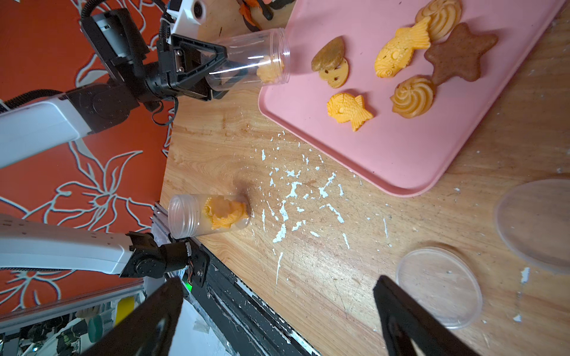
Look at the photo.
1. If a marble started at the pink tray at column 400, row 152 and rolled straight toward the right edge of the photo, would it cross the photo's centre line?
no
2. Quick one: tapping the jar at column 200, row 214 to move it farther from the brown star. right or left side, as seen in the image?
right
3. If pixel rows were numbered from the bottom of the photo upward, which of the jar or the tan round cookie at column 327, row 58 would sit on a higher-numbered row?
the tan round cookie
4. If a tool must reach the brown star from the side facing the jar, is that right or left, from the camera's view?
left
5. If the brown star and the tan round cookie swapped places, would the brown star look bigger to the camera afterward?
no
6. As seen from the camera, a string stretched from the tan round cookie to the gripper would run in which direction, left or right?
left
